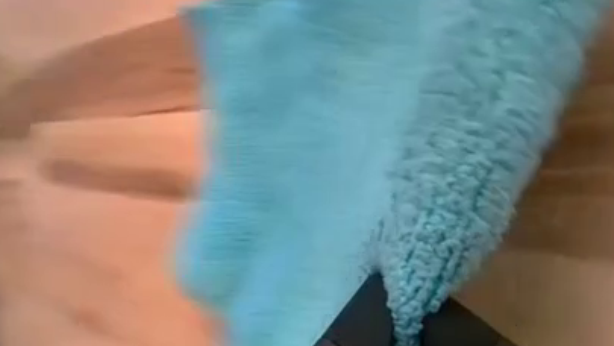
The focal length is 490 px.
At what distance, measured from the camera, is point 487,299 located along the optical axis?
14.0cm

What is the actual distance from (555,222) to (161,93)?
197 mm

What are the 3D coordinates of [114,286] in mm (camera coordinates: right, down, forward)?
(-121, 72, 318)

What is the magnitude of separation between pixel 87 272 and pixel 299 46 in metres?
0.250

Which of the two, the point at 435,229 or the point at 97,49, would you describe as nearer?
the point at 435,229

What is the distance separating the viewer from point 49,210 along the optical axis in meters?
0.381

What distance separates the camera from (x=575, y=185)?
12.1cm

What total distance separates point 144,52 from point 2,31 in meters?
0.211

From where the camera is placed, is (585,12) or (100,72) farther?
(100,72)

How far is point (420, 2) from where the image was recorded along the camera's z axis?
5.62 inches

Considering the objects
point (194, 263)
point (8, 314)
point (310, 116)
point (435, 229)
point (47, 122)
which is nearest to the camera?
point (435, 229)

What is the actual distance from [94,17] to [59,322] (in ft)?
0.779

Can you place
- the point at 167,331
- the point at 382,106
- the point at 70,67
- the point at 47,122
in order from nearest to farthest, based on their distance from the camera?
the point at 382,106, the point at 167,331, the point at 70,67, the point at 47,122

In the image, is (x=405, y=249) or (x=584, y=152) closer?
(x=405, y=249)

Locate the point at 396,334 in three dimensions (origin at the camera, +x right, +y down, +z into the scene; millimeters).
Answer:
(16, 29, 85)

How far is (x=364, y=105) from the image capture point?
0.160 metres

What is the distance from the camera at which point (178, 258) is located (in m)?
0.235

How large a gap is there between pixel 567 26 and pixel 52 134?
0.347m

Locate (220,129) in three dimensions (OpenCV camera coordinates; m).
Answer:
(-0.035, -0.017, 0.209)

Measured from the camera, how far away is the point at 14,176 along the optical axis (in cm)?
42.5

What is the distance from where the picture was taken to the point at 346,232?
168 millimetres

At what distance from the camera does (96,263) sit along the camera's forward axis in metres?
0.334

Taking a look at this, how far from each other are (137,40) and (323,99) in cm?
13.8
